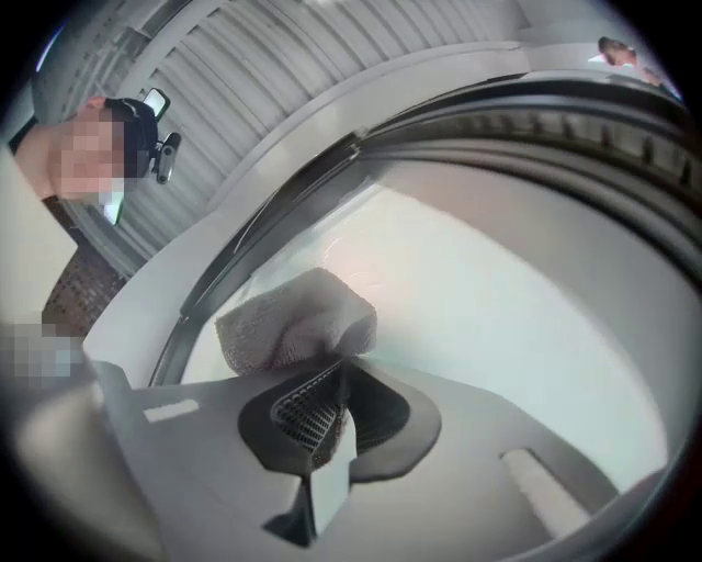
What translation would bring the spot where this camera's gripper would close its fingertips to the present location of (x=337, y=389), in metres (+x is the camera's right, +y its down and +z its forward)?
(-0.002, 0.019, -0.011)

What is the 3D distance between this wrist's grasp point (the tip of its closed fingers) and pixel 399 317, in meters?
0.05

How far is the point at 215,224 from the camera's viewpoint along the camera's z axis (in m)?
0.96

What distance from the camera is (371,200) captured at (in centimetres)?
26.4

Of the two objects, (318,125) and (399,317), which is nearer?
(399,317)

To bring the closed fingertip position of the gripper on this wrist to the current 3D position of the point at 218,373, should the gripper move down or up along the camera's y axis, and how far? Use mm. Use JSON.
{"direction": "down", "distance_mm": 126}

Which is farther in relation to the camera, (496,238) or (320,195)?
(320,195)

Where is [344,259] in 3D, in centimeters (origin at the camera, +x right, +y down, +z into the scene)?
(-0.8, -2.3, 19.9)

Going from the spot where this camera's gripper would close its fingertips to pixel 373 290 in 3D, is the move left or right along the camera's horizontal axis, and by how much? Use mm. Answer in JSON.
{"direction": "right", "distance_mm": 26}

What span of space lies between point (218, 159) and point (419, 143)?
1716mm

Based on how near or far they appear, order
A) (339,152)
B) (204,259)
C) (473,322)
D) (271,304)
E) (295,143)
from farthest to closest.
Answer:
(295,143) → (204,259) → (339,152) → (271,304) → (473,322)

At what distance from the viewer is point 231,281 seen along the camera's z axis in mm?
454

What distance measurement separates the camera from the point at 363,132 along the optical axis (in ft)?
0.93

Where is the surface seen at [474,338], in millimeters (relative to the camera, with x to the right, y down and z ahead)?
(65, 32, 73)

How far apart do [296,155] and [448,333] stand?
1307 mm

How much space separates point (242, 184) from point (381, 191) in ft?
4.12

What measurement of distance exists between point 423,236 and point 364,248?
2.72 inches

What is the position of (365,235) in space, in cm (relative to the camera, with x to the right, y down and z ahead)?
(1.8, -5.4, 20.5)

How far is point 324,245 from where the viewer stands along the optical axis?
0.865 feet

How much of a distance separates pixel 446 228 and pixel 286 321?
0.14m

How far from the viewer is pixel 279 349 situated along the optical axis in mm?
98

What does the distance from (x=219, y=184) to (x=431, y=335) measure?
1.80 meters

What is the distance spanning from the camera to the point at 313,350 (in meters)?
0.10

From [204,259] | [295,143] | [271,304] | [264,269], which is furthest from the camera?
[295,143]

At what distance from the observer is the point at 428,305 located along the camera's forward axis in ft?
0.34

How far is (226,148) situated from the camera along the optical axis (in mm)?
957
